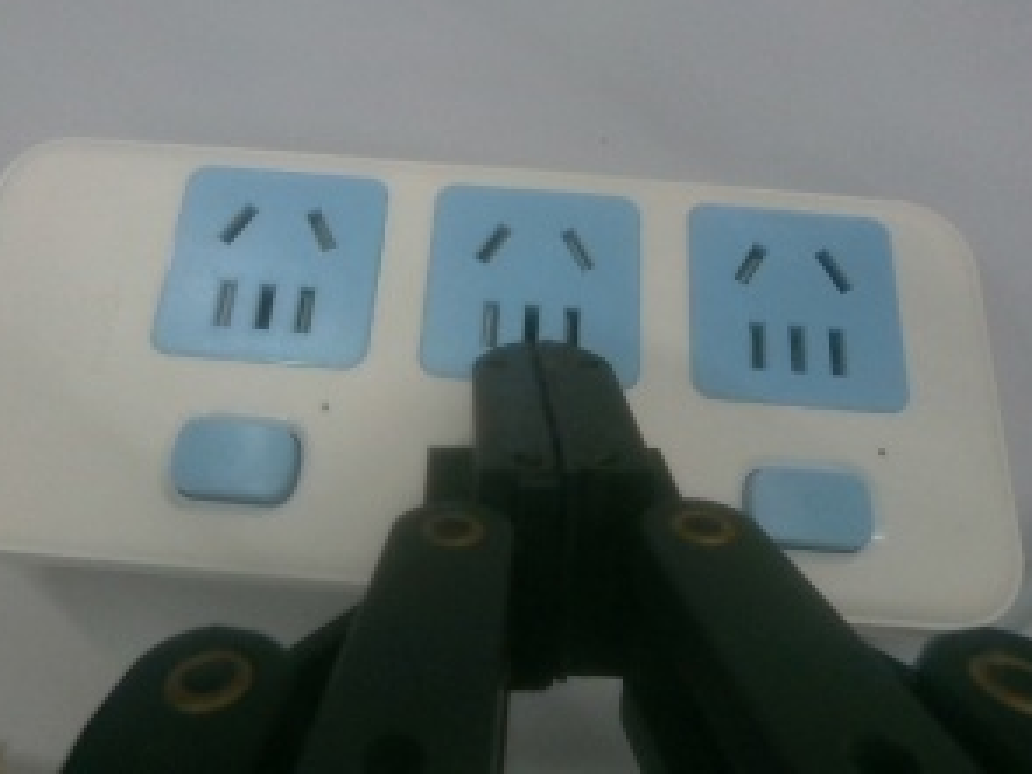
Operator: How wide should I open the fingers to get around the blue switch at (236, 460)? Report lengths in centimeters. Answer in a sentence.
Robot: A gripper closing on the blue switch at (236, 460) needs an opening of about 1.3 cm.
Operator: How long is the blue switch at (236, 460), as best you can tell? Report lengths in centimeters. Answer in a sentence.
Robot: In real life, the blue switch at (236, 460) is about 1.8 cm long.
